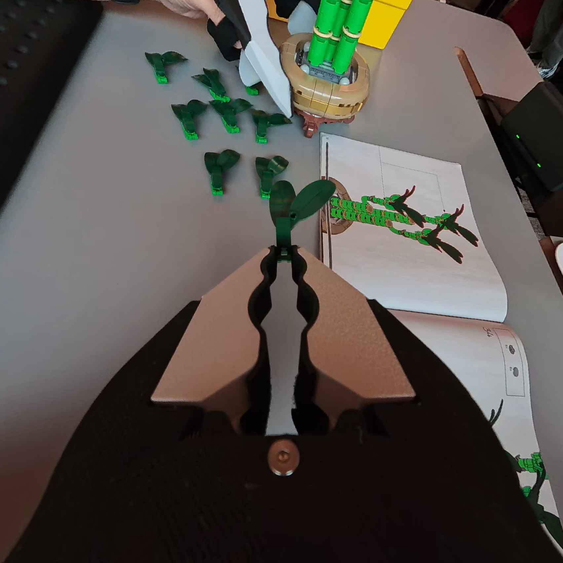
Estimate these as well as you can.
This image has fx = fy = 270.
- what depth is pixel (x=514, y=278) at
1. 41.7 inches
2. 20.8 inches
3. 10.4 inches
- 3
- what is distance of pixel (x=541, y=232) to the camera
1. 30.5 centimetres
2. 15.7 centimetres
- 1
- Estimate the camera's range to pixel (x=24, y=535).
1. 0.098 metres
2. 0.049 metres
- 2
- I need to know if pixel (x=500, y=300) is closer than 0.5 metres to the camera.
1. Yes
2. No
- 1
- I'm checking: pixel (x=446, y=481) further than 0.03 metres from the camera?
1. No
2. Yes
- 2
